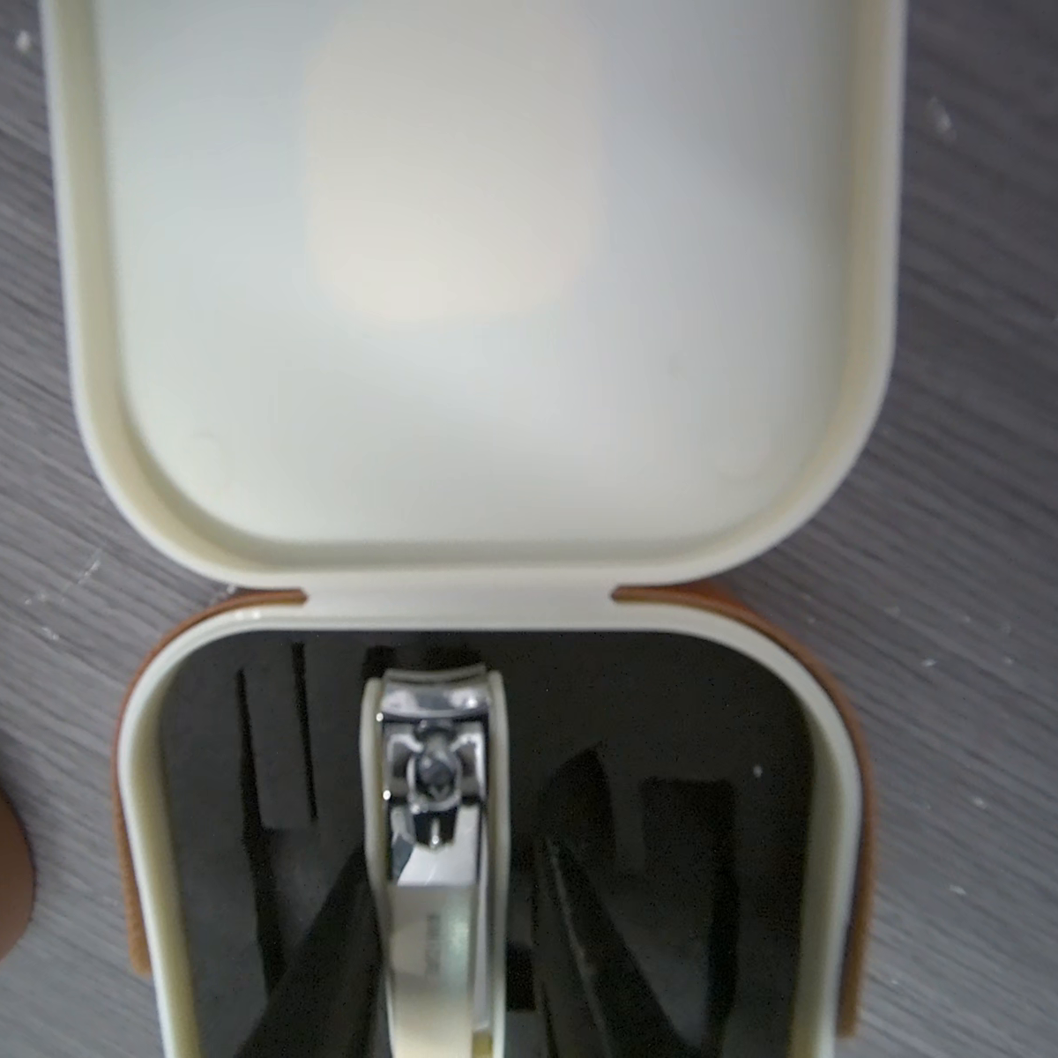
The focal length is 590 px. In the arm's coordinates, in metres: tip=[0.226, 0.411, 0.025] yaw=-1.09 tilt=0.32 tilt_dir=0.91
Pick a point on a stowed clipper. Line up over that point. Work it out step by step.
Stowed clipper: at (435, 787)
Where the gripper would land: (487, 869)
Offset right in the picture ≈ -0.005 m
Offset up in the picture ≈ 0.020 m
Picture right, in the arm's axes = (cos(yaw), sin(yaw)) = (cos(-1.09), sin(-1.09)) = (0.462, -0.887)
Picture up, in the arm's axes = (-sin(yaw), cos(yaw)) = (0.887, 0.462)
Move = offset right * picture right + offset up * picture up = -0.005 * (0.462, -0.887) + 0.020 * (0.887, 0.462) = (0.015, 0.014) m
Target = tip + move = (0.226, 0.411) + (0.015, 0.014) = (0.241, 0.425) m
Distance to move = sqrt(0.015^2 + 0.014^2) = 0.021 m
Lined up before moving (within 0.02 m)? 0.021 >= 0.02, so no
